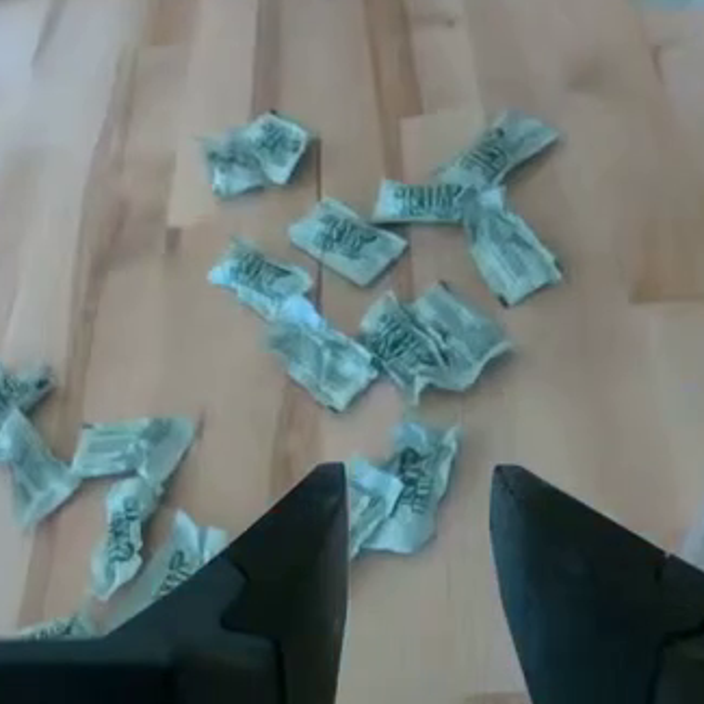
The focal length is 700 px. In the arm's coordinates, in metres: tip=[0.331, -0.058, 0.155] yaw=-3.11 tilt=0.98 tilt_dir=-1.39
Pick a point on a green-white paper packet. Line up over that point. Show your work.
Green-white paper packet: at (358, 248)
Spot straight below the gripper: (486, 687)
Gap right in the picture ≈ -0.039 m
Gap up in the picture ≈ 0.191 m
Picture right, in the arm's axes = (cos(yaw), sin(yaw)) = (cos(-3.11), sin(-3.11)) = (-1.000, -0.032)
Picture up, in the arm's axes = (-sin(yaw), cos(yaw)) = (0.032, -1.000)
Move = gap right × picture right + gap up × picture up = -0.039 × (-1.000, -0.032) + 0.191 × (0.032, -1.000) = (0.045, -0.190) m
New position = tip + move = (0.331, -0.058) + (0.045, -0.190) = (0.376, -0.248) m
Length of the move = √(0.045² + (-0.190)²) = 0.195 m
Lined up to begin with (within 0.02 m)? 0.195 ≥ 0.02, so no
